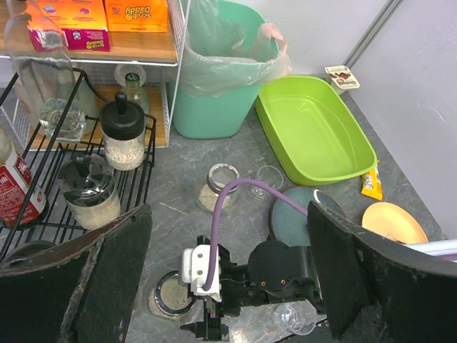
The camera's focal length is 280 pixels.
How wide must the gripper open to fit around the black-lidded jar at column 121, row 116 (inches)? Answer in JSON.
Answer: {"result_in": 2.3}
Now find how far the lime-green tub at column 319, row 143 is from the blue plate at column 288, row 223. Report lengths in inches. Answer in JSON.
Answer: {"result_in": 11.7}
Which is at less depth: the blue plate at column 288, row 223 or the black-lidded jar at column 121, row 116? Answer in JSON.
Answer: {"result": "black-lidded jar"}
